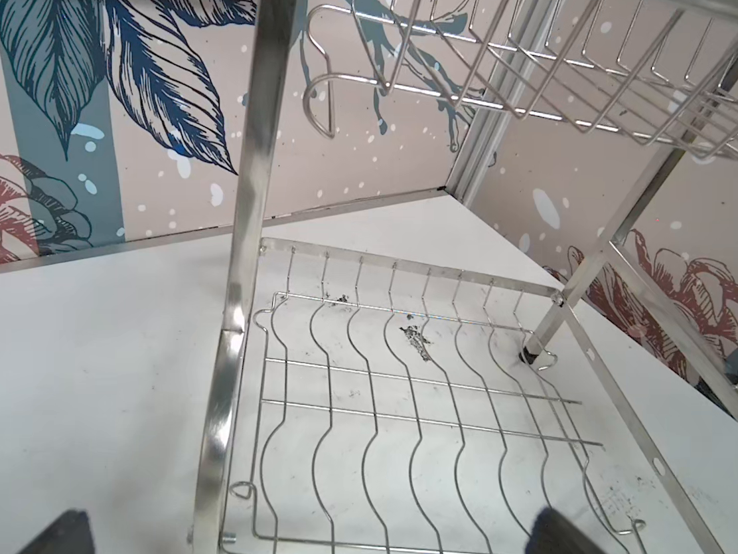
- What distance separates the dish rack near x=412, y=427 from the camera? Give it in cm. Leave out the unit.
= 38.7
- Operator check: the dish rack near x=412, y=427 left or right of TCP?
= right
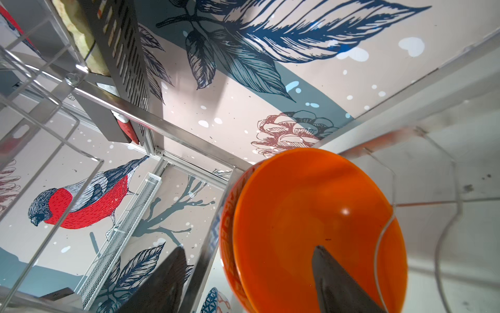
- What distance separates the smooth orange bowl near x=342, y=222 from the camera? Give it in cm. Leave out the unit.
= 14.5
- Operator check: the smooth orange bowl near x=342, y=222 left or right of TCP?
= right
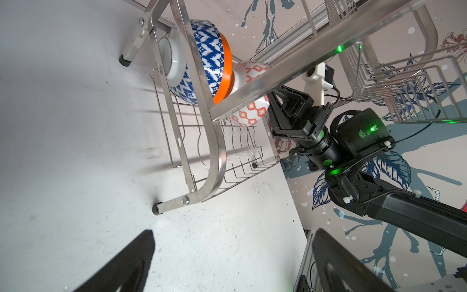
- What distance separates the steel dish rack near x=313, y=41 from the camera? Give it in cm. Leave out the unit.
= 10.3
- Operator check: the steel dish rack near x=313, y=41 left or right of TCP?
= right
